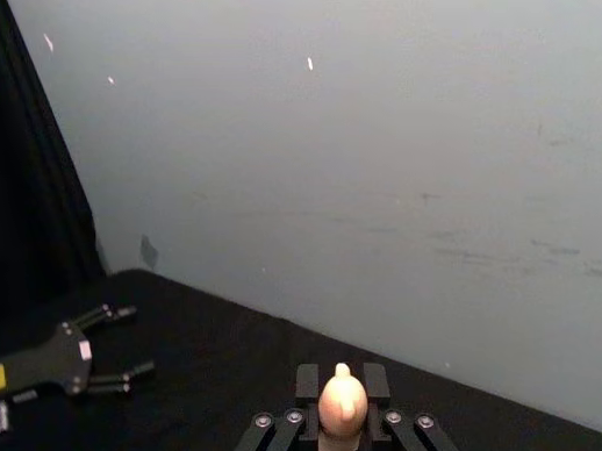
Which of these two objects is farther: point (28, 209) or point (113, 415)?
point (28, 209)

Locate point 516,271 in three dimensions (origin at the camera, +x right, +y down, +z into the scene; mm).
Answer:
(205, 44, 424)

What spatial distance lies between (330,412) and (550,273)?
34.1 cm

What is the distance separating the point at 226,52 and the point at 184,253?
0.382 m

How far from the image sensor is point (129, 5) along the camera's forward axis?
2.181 ft

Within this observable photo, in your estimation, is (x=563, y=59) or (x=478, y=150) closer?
(x=563, y=59)

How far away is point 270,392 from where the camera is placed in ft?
1.774

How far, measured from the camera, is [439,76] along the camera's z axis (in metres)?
0.407

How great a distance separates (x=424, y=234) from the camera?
0.477m

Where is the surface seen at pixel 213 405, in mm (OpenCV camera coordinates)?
(-102, 211, 536)

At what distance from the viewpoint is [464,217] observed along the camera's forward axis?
44.1 centimetres

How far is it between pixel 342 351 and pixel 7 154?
0.798m

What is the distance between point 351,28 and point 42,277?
35.04 inches

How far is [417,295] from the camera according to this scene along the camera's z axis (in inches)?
20.17

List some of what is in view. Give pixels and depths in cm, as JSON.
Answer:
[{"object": "stirring spoon", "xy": [342, 405], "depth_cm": 13.9}, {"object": "black tabletop", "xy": [242, 360], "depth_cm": 60.6}]

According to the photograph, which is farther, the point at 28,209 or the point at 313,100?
the point at 28,209

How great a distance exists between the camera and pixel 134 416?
1.774 feet

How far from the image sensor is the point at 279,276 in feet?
2.187
